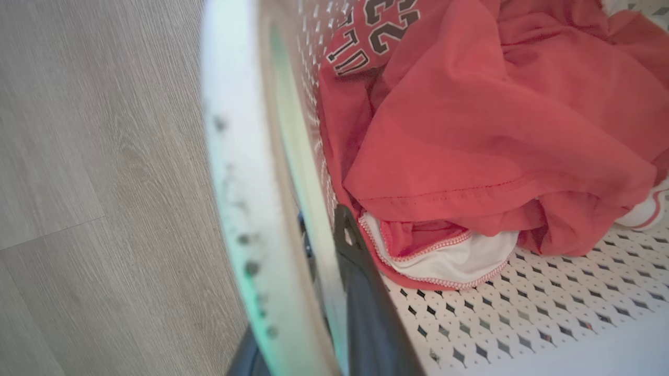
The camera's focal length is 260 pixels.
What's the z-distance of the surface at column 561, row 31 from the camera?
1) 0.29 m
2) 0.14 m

2

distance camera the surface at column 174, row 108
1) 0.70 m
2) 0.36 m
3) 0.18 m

2

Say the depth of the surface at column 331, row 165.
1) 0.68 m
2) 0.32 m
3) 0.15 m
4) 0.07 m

3

